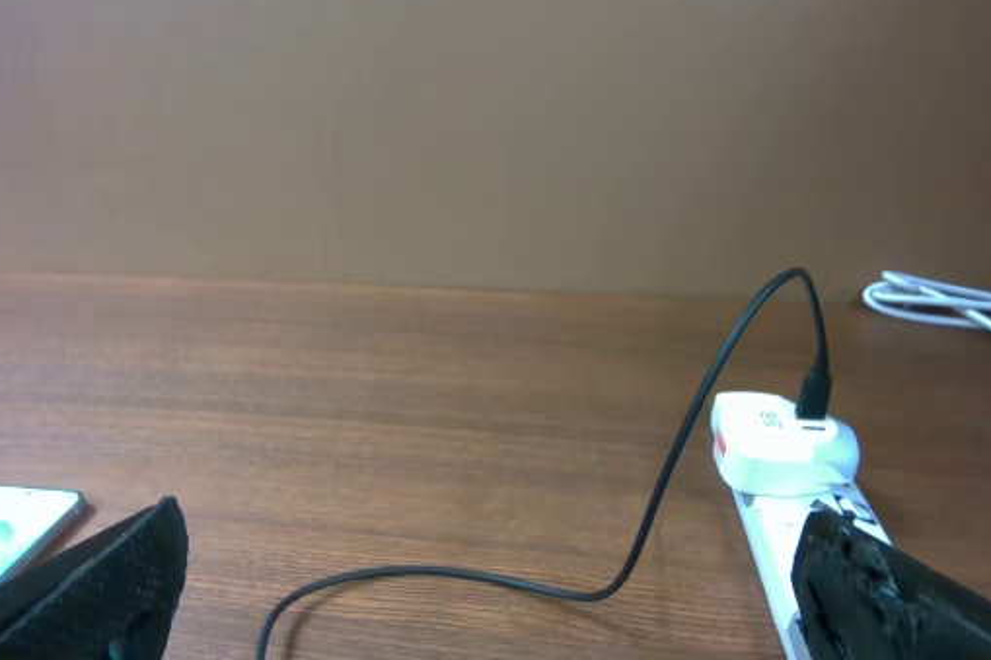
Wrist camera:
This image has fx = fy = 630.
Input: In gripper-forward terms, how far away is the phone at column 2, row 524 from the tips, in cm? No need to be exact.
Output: Estimated 19 centimetres.
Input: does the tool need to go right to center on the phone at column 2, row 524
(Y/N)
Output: N.
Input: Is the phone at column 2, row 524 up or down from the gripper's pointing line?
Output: It's down.
